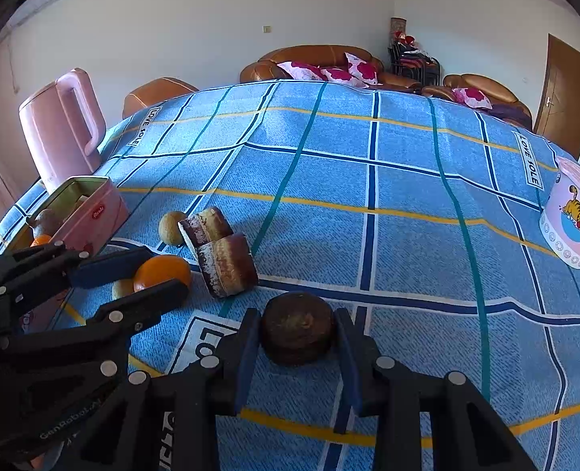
From where the picture was taken, the point at (274, 278) is about 15.1 centimetres away.
Measured from the camera, the farther of the dark brown fruit at (297, 328) and the point at (419, 156) is the point at (419, 156).
A string stretched from the dark brown fruit at (297, 328) to the point at (117, 306) would measure 8.4 centimetres.
The point at (306, 140) sits 26.2 centimetres from the camera.
Depth comparison of the point at (117, 306) and the blue cloth at (412, 224): the farther is the blue cloth at (412, 224).
In this image, the depth of the point at (460, 88) is roughly 212.3 centimetres.
Seen from the camera, the point at (112, 244) lies at a depth of 19.1 centimetres.
